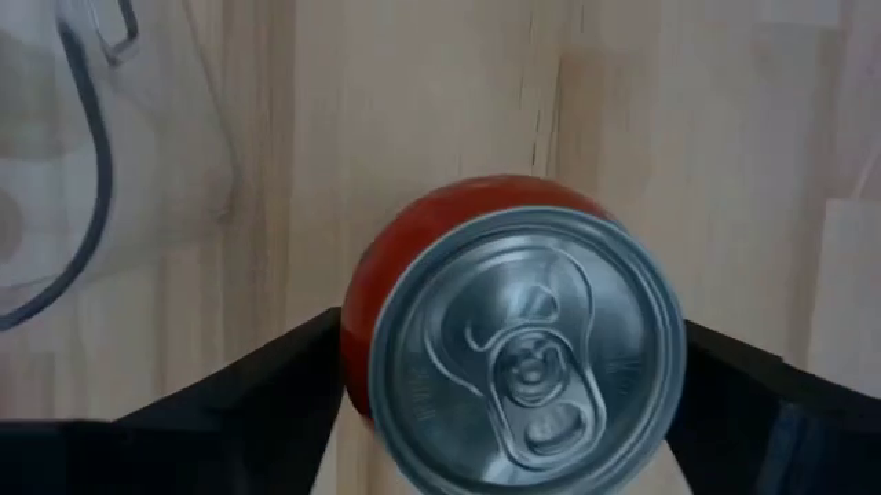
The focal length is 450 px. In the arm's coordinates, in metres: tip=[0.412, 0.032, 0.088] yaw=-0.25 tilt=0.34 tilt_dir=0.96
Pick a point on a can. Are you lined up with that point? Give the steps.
Can: pixel (515, 329)
Spot straight below the gripper: (484, 329)
Gap right in the image ≈ -0.003 m
Gap up in the image ≈ 0.008 m
Image right, in the arm's axes = (cos(yaw), sin(yaw)) = (cos(-0.25), sin(-0.25)) = (0.969, -0.247)
Image up, in the arm's axes = (-sin(yaw), cos(yaw)) = (0.247, 0.969)
Move = gap right · image right + gap up · image up = -0.003 · (0.969, -0.247) + 0.008 · (0.247, 0.969) = (-0.001, 0.008) m
Goal = tip + move = (0.412, 0.032) + (-0.001, 0.008) = (0.411, 0.040) m
Distance to move = √((-0.001)² + 0.008²) = 0.008 m
Lined up (within 0.02 m)? 0.008 < 0.02, so yes
